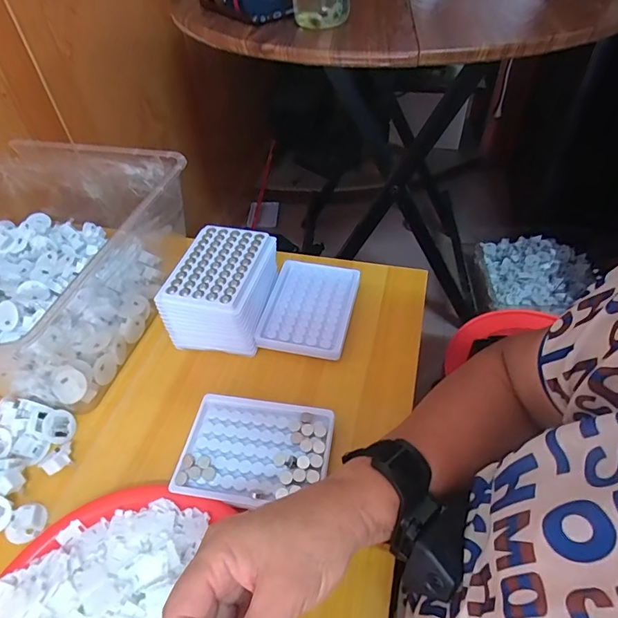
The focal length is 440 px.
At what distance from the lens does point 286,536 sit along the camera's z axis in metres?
0.245

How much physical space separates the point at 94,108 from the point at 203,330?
0.510 m

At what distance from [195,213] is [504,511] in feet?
3.738

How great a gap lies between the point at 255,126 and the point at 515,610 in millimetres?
1463

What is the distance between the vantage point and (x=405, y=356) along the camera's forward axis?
0.509 m

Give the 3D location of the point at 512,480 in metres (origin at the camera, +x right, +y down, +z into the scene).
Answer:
(0.112, 0.094, 0.244)

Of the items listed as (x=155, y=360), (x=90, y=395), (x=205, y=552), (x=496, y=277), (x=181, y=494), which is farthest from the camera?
(x=496, y=277)

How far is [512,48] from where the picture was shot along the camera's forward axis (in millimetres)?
501

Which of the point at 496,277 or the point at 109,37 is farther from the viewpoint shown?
the point at 496,277

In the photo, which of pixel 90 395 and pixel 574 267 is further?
pixel 574 267

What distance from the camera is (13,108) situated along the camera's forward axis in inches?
23.81

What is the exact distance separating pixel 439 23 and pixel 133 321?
1.899 ft

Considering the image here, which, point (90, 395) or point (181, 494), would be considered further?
point (90, 395)

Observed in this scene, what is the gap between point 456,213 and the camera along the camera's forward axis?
50.95 inches

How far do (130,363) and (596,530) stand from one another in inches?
17.86

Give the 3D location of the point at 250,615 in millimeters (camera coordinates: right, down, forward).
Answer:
(-30, 159, 229)

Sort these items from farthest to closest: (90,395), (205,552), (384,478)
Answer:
(90,395)
(384,478)
(205,552)

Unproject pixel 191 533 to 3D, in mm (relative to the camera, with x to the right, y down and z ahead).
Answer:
(-95, 181, 357)

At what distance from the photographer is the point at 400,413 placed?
454mm

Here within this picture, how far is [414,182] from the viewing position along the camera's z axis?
135.3 cm

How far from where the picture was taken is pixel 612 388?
230 mm

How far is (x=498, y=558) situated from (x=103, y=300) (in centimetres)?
46.0

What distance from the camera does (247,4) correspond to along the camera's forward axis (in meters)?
0.661
